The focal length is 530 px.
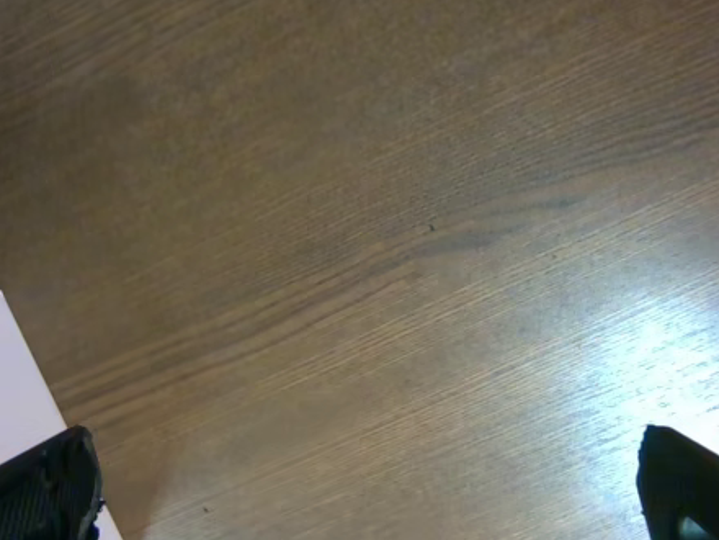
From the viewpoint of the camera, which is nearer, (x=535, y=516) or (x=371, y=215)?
(x=371, y=215)

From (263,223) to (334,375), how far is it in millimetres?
96

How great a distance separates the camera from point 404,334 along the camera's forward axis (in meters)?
0.30

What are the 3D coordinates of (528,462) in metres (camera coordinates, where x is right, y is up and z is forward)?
(0.101, -0.115, 0.318)

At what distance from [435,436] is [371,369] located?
0.06m

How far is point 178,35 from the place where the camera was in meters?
0.28

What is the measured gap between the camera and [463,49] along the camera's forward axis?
0.920 feet

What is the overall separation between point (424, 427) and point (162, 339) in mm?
160

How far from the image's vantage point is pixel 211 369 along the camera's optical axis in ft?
1.00

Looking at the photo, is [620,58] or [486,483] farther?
[486,483]

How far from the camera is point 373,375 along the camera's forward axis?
0.31 metres

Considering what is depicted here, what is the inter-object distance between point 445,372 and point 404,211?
96 mm

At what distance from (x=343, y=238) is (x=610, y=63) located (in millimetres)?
171

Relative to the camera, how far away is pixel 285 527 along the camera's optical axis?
0.32 metres

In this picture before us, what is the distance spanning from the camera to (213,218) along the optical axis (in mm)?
293

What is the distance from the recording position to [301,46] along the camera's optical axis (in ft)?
0.92

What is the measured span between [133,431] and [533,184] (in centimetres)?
27.1

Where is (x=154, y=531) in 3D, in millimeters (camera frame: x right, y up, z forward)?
(-125, -159, 322)

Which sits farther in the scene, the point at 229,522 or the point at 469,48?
the point at 229,522

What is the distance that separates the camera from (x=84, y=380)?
306 millimetres

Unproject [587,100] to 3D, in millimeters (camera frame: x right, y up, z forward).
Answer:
(123, 91, 285)
